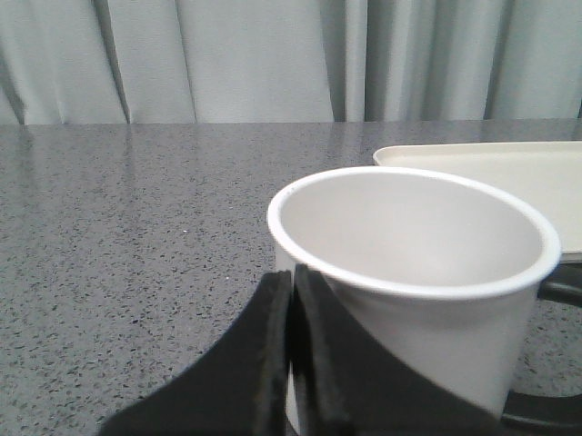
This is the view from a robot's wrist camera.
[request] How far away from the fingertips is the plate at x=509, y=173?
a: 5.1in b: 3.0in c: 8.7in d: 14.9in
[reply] d
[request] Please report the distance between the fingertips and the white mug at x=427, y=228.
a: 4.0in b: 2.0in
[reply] a
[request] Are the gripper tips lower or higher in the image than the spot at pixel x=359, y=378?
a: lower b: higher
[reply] b
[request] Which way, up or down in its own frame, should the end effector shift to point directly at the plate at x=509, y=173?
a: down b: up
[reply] a
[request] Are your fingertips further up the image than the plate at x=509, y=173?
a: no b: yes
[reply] a
